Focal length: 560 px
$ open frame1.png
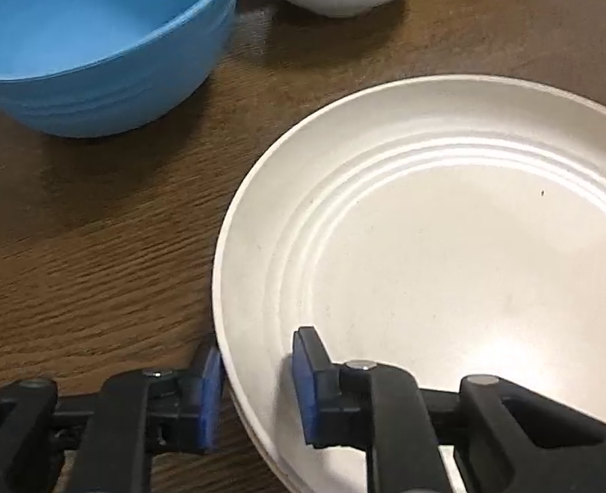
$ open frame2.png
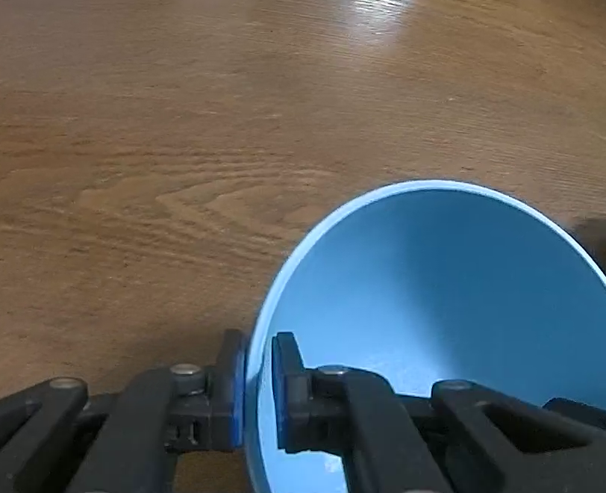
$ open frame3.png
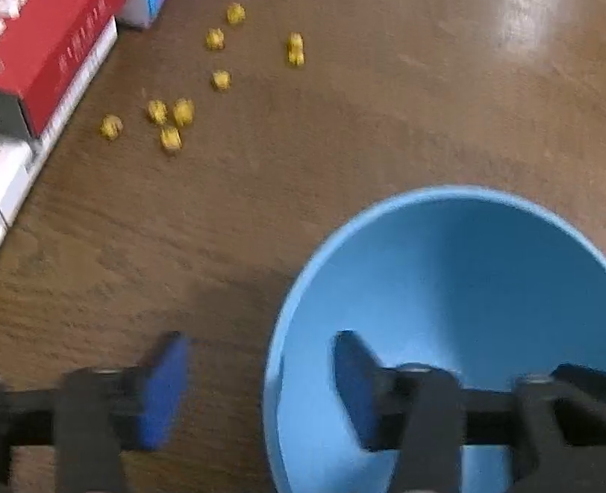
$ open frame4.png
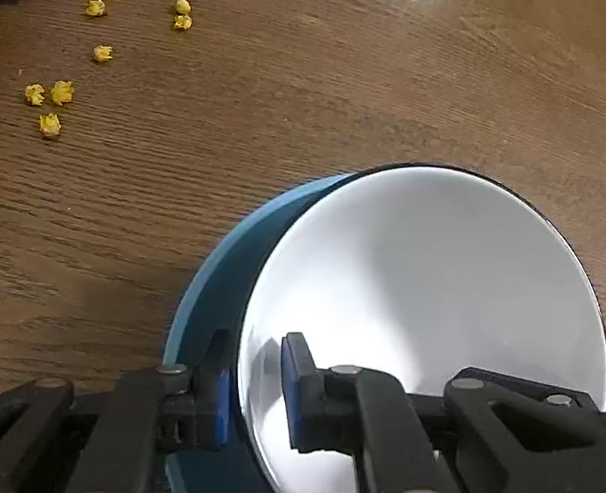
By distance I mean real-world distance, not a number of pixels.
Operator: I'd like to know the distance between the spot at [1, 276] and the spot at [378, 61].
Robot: 228 mm
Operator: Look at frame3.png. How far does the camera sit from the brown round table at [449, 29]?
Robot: 347 mm
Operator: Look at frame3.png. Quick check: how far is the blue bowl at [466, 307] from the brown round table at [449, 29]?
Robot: 217 mm
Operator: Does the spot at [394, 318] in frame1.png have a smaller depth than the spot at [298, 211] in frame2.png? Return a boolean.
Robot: true
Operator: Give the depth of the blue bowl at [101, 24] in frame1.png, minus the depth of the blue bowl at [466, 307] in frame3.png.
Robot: 75 mm
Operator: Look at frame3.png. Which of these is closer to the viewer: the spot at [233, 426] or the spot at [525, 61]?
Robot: the spot at [233, 426]
